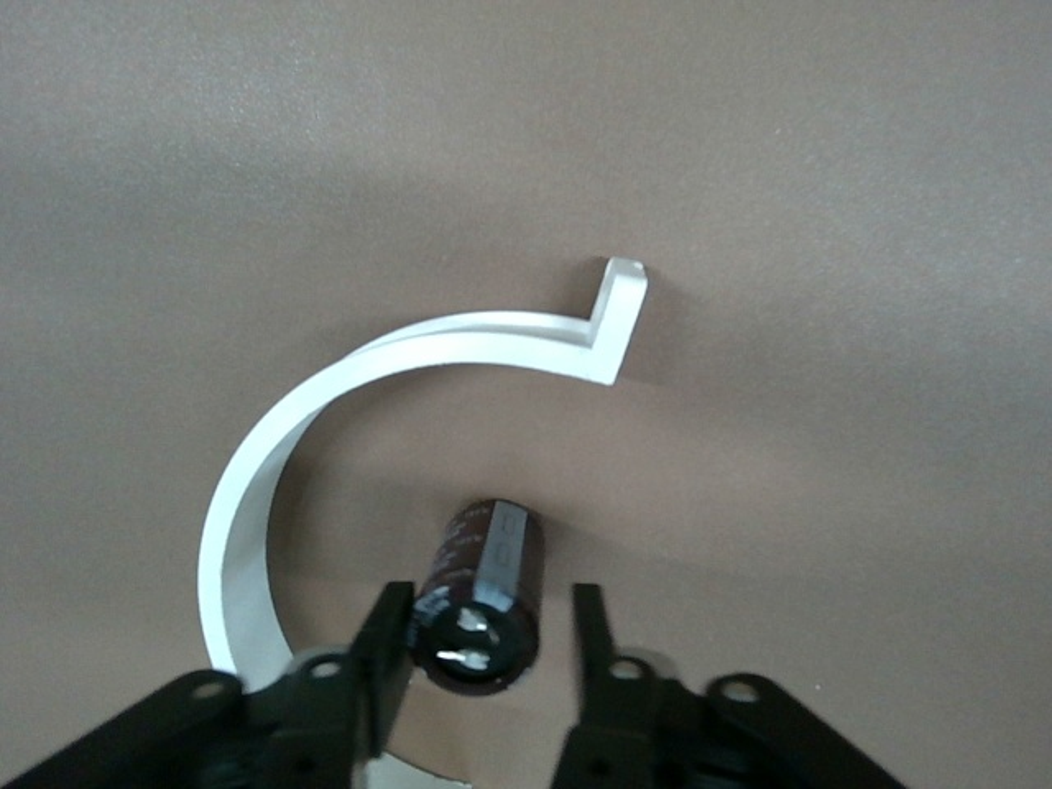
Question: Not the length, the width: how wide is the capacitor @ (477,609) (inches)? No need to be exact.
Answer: 1in

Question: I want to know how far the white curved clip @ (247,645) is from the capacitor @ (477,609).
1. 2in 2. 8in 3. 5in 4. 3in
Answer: 4

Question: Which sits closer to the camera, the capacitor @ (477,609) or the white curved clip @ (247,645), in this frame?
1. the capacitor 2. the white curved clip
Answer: 1

